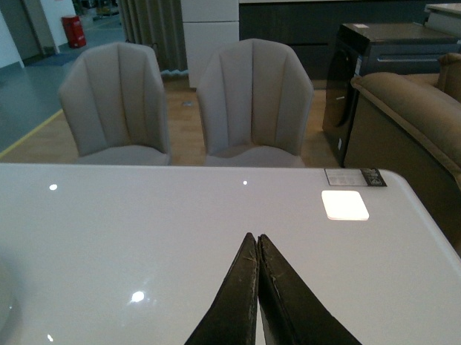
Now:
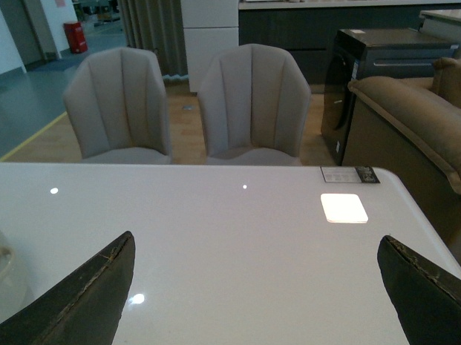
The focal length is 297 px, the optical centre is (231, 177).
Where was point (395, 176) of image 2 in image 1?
[403, 179]
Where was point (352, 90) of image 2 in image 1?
[356, 87]
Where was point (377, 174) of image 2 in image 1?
[384, 177]
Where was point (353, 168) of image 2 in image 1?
[359, 170]
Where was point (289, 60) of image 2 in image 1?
[291, 55]
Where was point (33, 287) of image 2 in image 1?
[21, 299]
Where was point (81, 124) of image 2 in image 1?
[77, 121]
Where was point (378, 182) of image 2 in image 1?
[385, 185]
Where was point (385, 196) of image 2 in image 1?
[391, 199]
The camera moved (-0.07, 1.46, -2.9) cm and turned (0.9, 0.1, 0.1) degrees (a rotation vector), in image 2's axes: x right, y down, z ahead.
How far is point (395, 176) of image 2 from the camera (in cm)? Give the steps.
In image 1: (403, 179)
Lens distortion: small
Without the rotation = (403, 179) rotated by (-0.9, -0.1, -0.1) degrees = (402, 183)
Parallax in x = 402 - 395 = 7 px, too small to triangulate
Depth by eye ≈ 78.5 cm
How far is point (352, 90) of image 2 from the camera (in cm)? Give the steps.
In image 1: (356, 87)
Lens distortion: small
Without the rotation = (356, 87) rotated by (-0.9, -0.1, -0.1) degrees = (355, 92)
Parallax in x = 355 - 352 = 3 px, too small to triangulate
Depth by eye ≈ 165.9 cm
